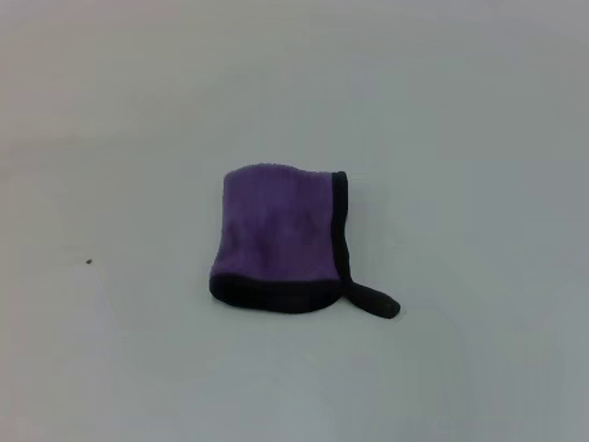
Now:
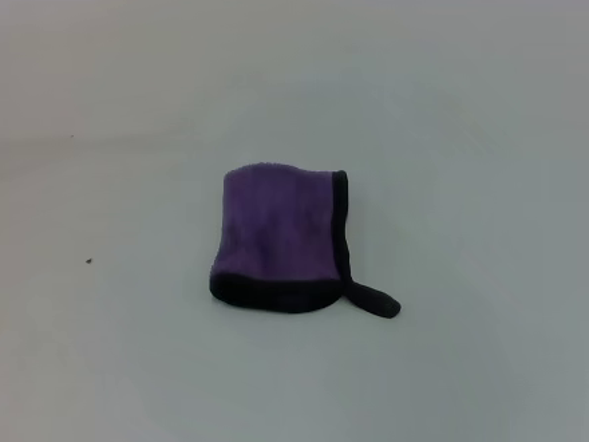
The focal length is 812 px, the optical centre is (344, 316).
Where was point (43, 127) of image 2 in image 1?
[43, 129]
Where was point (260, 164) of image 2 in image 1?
[259, 164]
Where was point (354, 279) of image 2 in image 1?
[353, 279]
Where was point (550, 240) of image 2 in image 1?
[550, 240]
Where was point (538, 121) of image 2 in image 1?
[537, 121]
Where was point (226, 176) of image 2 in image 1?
[226, 177]
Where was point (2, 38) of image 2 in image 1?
[1, 39]
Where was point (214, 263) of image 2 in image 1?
[214, 264]
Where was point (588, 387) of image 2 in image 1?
[587, 387]
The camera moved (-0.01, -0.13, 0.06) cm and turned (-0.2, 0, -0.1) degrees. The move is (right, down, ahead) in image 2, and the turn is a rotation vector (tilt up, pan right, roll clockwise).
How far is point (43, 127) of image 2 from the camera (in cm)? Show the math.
Same point in image 1: (43, 129)
Lens distortion: small
Corrected for the turn = (43, 129) rotated by (0.2, 0, 0.1) degrees = (43, 125)
Parallax in y = 125 - 127 = -2 px, too small to triangulate
Depth by eye ≈ 66.0 cm
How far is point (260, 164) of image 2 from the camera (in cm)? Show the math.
Same point in image 1: (259, 164)
Lens distortion: small
Corrected for the turn = (259, 164) rotated by (0.2, 0, 0.1) degrees = (259, 161)
Parallax in y = 161 - 164 = -3 px, too small to triangulate
Depth by eye ≈ 61.8 cm
